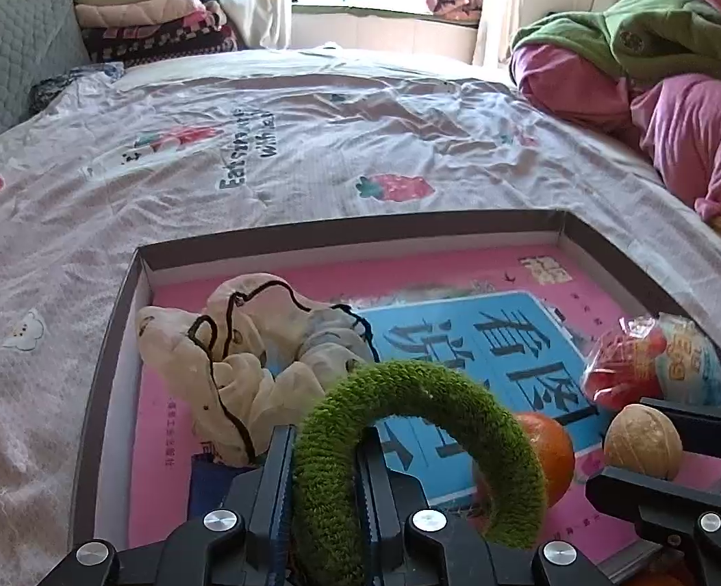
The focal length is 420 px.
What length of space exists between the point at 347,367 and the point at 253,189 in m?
0.24

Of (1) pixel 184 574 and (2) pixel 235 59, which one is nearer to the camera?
(1) pixel 184 574

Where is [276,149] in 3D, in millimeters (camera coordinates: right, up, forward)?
(-86, 152, 421)

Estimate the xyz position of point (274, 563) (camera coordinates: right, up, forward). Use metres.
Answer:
(-0.016, -0.051, 0.067)

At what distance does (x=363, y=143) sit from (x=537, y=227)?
237 millimetres

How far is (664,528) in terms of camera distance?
0.09m

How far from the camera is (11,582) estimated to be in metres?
0.09

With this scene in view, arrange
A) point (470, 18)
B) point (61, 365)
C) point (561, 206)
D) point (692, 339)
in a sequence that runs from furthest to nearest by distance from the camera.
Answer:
point (470, 18), point (561, 206), point (61, 365), point (692, 339)

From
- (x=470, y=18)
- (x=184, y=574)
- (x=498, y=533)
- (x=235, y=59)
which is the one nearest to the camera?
(x=184, y=574)

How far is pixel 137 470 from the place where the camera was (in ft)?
0.46

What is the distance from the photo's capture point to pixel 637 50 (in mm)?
604

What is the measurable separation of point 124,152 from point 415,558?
18.95 inches

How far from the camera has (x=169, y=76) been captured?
94.6cm

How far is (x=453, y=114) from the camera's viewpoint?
23.37 inches

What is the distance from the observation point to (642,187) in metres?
0.42

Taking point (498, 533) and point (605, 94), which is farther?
point (605, 94)

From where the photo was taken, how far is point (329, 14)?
228.0 cm

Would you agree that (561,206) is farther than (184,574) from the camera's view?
Yes

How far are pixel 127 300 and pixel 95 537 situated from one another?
0.12 m

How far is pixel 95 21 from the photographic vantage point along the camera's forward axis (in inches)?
45.83

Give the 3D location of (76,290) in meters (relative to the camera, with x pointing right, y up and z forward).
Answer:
(-0.174, 0.005, 0.219)

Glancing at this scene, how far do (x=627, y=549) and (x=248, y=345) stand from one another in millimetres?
170

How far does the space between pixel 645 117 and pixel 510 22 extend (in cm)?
233.0
